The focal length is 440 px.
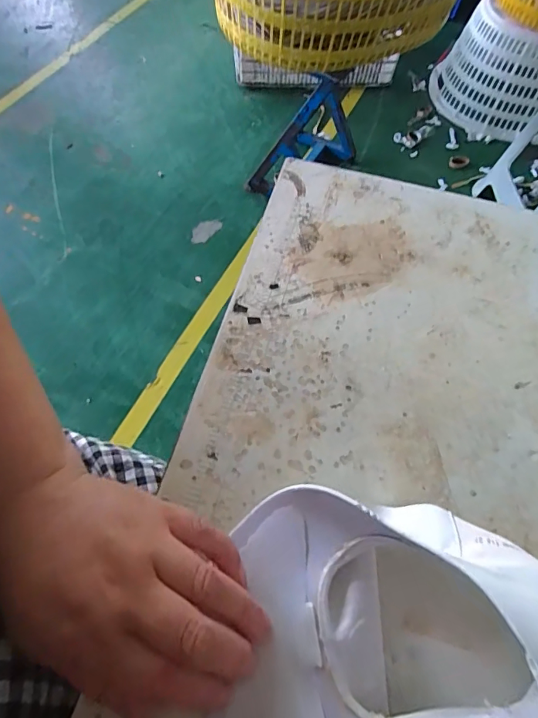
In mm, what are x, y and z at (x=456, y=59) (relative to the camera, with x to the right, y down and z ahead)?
(630, -1008, 1313)

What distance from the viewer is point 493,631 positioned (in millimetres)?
250

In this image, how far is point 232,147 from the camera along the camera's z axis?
132.5 centimetres

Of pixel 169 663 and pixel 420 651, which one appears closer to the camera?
pixel 169 663

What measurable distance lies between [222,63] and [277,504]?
165.6cm

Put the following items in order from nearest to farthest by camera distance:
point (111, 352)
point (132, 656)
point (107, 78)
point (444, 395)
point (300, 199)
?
point (132, 656)
point (444, 395)
point (300, 199)
point (111, 352)
point (107, 78)

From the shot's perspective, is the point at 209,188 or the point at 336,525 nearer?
the point at 336,525

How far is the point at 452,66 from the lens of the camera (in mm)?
1335

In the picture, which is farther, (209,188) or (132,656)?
(209,188)

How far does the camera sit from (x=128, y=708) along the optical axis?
9.17 inches

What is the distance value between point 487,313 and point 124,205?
1.15 metres

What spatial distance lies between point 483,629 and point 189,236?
1123mm

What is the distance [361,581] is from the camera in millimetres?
253

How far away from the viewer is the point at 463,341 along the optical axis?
1.046 ft

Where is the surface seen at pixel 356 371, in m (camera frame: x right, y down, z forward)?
(0.061, 0.005, 0.310)

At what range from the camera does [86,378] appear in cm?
104.9

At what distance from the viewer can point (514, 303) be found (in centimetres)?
32.9

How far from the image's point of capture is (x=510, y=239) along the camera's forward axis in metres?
0.35

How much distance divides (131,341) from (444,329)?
89.2cm

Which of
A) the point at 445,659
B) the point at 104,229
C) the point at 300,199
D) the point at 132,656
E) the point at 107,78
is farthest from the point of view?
the point at 107,78

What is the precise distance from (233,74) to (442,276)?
1.43 m

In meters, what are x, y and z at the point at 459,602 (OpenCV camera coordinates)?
(0.103, 0.127, 0.259)

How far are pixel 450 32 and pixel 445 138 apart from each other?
49.6 cm
